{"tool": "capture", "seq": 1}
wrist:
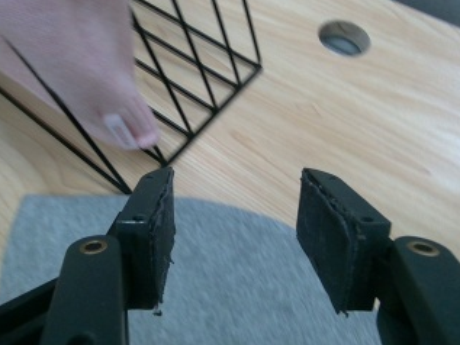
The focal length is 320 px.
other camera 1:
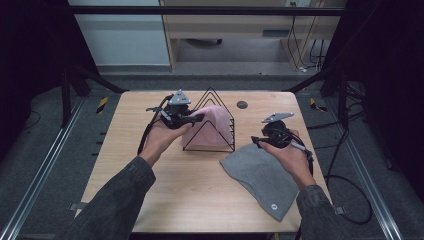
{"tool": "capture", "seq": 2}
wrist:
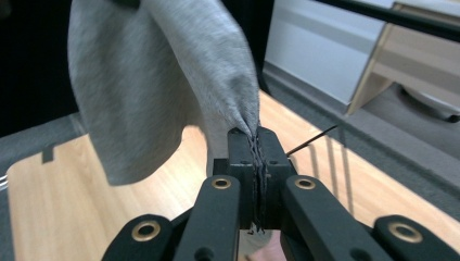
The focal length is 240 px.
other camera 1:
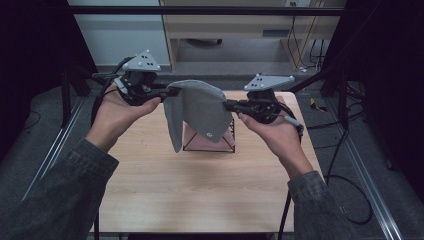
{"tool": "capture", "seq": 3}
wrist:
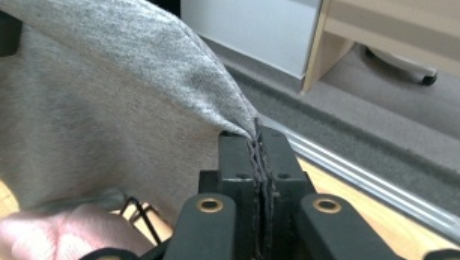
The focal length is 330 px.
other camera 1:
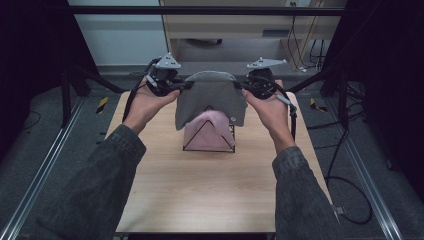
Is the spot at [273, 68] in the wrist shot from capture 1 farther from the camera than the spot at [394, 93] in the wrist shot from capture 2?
Nope.
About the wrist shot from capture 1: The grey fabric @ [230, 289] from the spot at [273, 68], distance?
189 millimeters.
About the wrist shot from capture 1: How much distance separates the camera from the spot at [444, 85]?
292 millimeters.
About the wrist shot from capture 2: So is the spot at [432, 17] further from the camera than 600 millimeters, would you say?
Yep.
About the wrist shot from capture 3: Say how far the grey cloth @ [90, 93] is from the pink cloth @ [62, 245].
79 millimeters.
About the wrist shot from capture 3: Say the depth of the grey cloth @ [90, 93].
150 millimeters.
